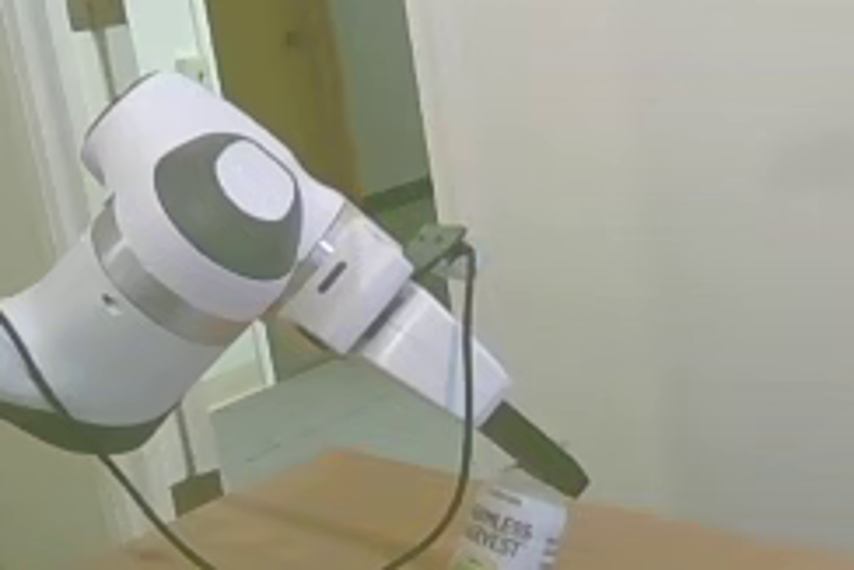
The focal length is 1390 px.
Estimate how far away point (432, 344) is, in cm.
73.7
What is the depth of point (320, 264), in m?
0.77
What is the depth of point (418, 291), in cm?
74.5
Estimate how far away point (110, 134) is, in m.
0.74
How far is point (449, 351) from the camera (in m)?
0.74
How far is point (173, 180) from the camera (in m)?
0.67
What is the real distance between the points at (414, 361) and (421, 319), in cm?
2.3
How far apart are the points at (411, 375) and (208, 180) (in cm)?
14.8
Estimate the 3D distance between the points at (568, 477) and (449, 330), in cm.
15.4
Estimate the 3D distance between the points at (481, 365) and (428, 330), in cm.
3.4
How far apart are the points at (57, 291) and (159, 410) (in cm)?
8.0
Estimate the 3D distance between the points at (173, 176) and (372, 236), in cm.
13.3
